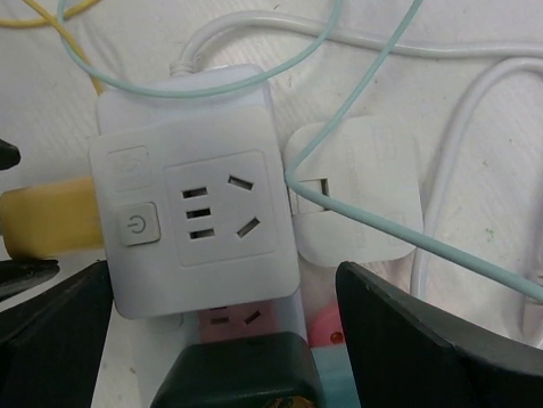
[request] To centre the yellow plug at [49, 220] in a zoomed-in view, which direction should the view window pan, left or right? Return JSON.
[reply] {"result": "left"}
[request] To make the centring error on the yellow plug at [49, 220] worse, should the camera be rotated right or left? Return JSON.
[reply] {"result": "right"}
